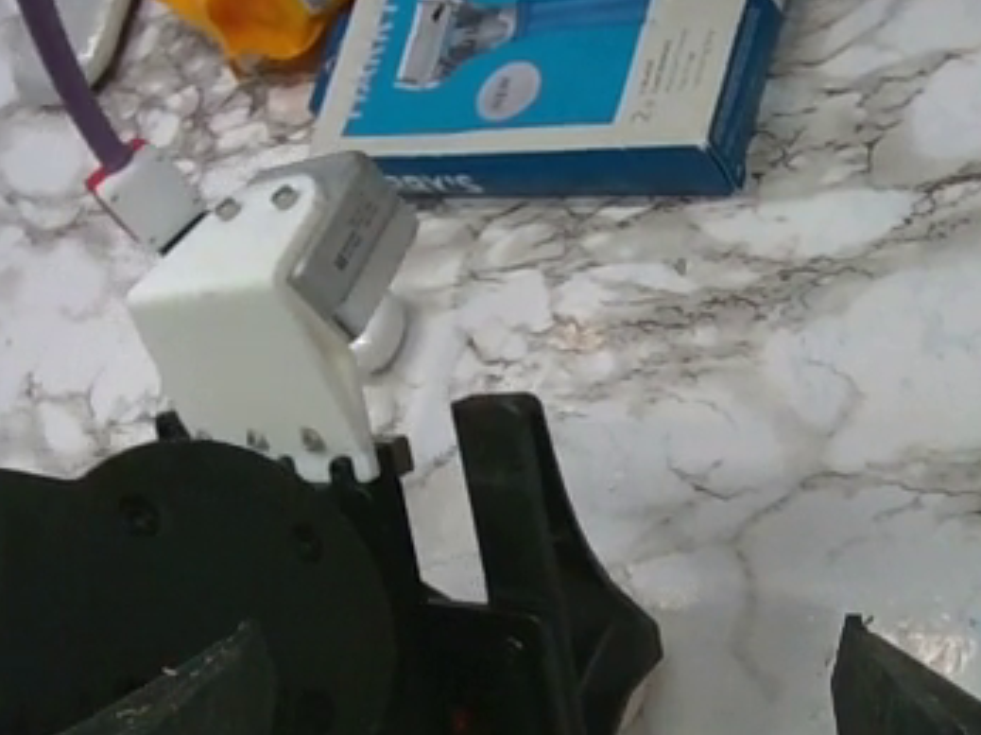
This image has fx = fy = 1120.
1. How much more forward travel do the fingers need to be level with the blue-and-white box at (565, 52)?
I'd say 333 millimetres.
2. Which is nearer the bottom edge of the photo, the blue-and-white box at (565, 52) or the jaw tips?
The jaw tips are nearer the bottom of the photo than the blue-and-white box at (565, 52).
